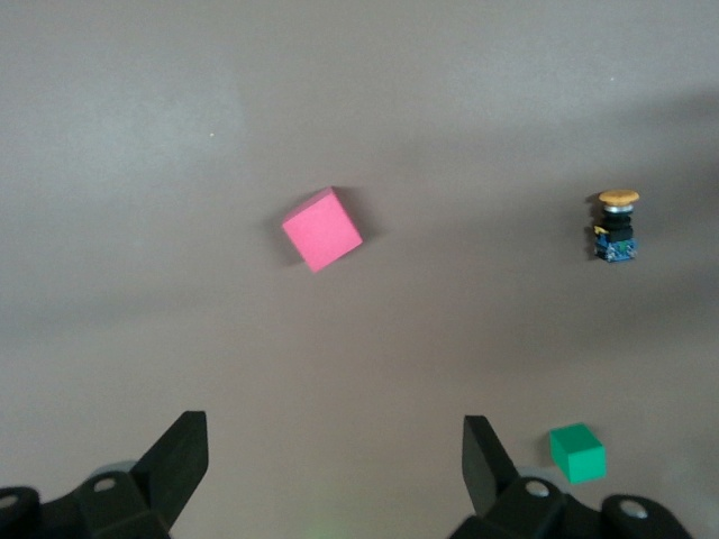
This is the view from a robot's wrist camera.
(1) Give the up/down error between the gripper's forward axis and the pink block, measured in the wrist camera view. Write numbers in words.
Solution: up: eight centimetres
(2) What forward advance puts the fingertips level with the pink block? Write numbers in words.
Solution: twenty-eight centimetres
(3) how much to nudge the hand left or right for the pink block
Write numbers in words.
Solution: left: three centimetres
